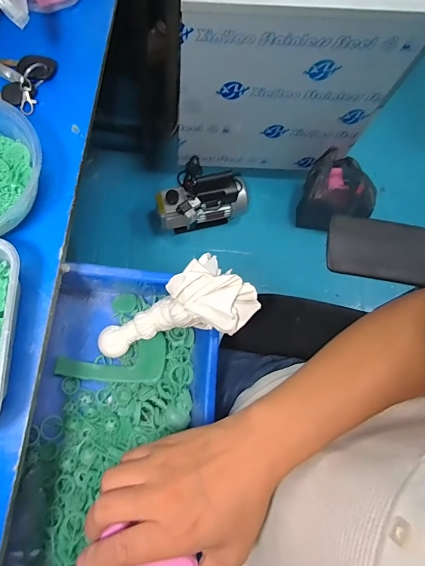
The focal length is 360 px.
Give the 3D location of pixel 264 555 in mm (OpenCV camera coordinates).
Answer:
(37, 204, 290)

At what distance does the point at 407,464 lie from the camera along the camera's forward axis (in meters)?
0.206

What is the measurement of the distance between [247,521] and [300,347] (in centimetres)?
32.5

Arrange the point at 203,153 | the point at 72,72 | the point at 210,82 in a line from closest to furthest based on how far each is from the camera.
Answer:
the point at 72,72, the point at 210,82, the point at 203,153

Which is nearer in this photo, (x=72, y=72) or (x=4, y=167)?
(x=4, y=167)

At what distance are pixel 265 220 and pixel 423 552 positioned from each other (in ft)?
3.435

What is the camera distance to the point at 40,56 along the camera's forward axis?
1.167 ft

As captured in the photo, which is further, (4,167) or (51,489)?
(51,489)

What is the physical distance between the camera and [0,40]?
1.198ft

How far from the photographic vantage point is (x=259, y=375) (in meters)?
0.470

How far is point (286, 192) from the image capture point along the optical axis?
1161 mm

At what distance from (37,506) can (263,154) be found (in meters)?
0.998

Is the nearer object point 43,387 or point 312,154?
point 43,387

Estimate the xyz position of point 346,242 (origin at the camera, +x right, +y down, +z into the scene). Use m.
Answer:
(0.149, -0.048, 0.417)

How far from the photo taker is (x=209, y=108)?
87.1 cm

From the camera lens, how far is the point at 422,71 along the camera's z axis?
138.2 centimetres

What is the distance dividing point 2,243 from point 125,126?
0.897m

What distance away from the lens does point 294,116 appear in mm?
910

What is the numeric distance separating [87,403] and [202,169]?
927mm

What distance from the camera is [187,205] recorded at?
37.84 inches

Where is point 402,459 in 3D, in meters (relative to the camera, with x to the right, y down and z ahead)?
(0.103, 0.096, 0.215)

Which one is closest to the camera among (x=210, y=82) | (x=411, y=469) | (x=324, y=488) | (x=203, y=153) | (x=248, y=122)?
(x=411, y=469)

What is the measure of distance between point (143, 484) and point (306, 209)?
0.964 m
